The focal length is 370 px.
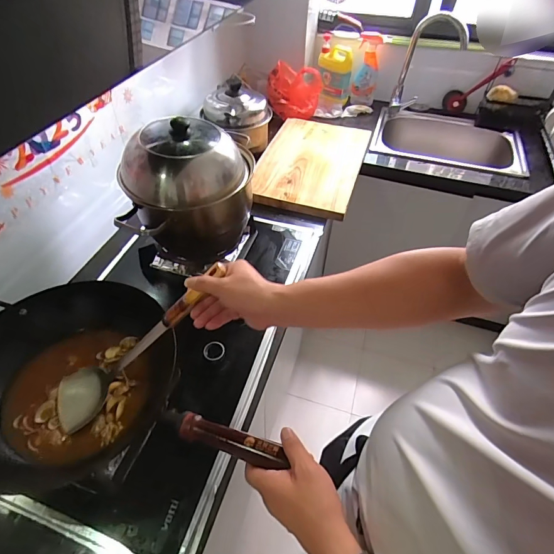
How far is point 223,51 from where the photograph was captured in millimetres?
1491

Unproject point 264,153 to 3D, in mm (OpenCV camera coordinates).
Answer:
(-41, -415, 1229)

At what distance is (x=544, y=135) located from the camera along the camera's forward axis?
53.76 inches

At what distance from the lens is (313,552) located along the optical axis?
0.357 meters

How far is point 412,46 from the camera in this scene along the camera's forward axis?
1.443 metres

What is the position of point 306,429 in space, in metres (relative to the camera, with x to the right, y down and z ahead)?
(0.116, 0.591, 1.469)

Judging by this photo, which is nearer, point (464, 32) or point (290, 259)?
point (290, 259)

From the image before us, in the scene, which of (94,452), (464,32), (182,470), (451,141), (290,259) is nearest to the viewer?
(94,452)

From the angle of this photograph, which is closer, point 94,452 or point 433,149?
point 94,452

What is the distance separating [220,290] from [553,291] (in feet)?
1.119

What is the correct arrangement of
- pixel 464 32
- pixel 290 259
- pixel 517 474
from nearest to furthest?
pixel 517 474
pixel 290 259
pixel 464 32

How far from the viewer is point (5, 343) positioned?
0.618m

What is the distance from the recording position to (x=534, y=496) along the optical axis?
0.215m

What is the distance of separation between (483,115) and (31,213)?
162.6cm

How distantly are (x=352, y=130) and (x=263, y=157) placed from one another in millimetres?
419

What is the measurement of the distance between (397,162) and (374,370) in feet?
2.774

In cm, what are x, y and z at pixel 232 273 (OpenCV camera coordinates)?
(-5.9, -0.5, 49.7)

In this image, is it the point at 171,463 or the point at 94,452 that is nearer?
the point at 94,452

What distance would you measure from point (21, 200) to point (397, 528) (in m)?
0.794

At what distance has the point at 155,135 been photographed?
0.755 metres

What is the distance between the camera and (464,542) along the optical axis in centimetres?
25.5

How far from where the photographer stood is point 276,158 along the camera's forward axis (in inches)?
48.00

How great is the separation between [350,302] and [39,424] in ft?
1.676
